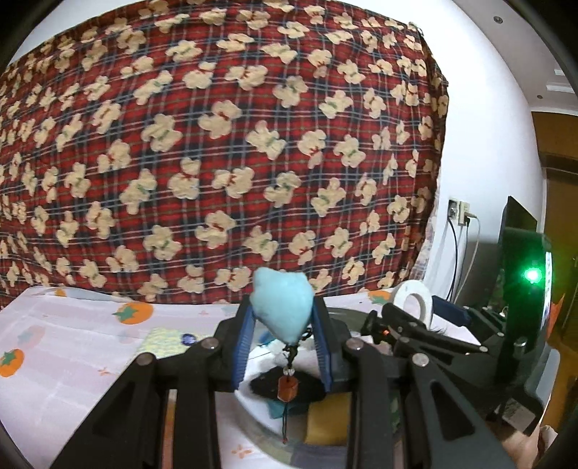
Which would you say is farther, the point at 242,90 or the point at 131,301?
the point at 131,301

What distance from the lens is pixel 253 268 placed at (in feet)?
1.532

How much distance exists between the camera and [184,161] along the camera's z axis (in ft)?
1.148

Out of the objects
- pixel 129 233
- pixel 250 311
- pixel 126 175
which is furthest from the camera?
pixel 129 233

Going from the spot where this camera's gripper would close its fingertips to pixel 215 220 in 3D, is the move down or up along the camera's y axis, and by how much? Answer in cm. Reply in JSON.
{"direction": "up", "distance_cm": 8.4}

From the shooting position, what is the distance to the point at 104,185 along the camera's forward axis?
0.310 m

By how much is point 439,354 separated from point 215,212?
1.290 ft

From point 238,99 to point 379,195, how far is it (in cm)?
39.4

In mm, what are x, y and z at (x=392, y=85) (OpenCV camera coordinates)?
(283, -415, 403)

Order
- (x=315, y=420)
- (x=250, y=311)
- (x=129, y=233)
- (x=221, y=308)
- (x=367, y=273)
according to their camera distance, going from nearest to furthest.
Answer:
(x=250, y=311) → (x=315, y=420) → (x=129, y=233) → (x=221, y=308) → (x=367, y=273)

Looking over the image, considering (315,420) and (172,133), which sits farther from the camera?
(172,133)

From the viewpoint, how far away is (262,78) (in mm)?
331

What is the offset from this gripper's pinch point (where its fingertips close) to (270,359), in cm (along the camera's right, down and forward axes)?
(-1.9, 14.0, 18.1)

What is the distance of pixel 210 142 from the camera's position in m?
0.354

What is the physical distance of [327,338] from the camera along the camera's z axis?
0.085 meters

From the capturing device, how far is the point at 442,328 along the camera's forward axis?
38.2 centimetres

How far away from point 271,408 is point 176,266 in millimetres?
320

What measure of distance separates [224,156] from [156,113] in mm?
163

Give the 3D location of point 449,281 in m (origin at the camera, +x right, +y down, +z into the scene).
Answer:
(0.688, 0.143, 0.713)

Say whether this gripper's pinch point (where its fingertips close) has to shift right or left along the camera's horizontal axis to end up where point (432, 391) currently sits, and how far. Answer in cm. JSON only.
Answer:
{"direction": "right", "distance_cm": 5.2}

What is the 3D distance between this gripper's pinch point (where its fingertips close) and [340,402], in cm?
15.8

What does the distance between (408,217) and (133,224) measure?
671mm

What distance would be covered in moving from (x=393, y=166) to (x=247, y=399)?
1.949 feet

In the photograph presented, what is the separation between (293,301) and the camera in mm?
109

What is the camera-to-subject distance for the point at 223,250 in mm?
425

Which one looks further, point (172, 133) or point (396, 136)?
point (396, 136)

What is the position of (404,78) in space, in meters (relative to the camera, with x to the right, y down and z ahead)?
(0.331, -0.459, 0.398)
